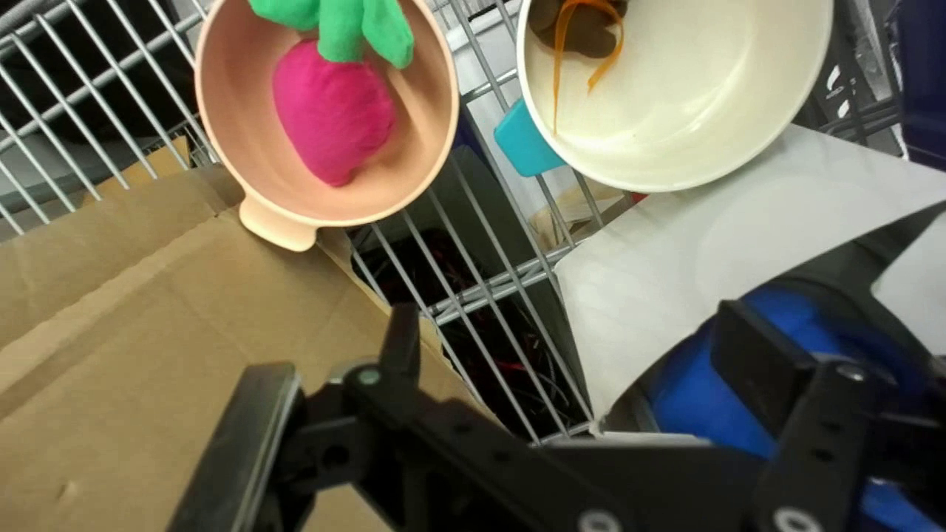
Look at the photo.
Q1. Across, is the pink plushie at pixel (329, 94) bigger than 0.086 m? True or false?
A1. false

